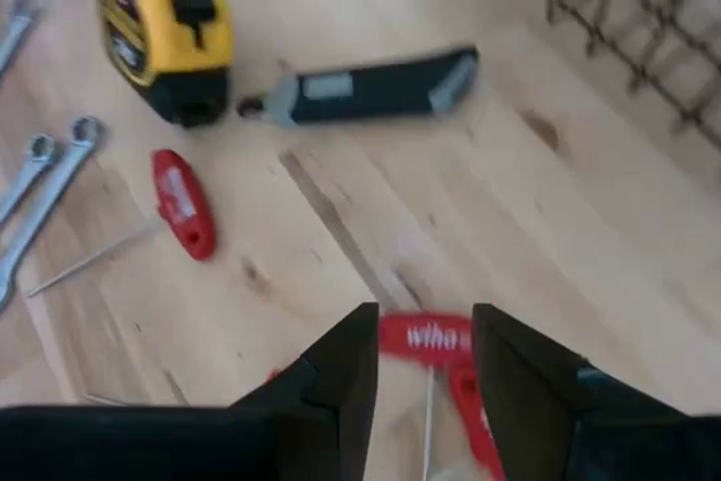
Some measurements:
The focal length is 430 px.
| the red-handled key at 425,338 forward separation from the jaw tips along the gripper's axis | 0.088m. |
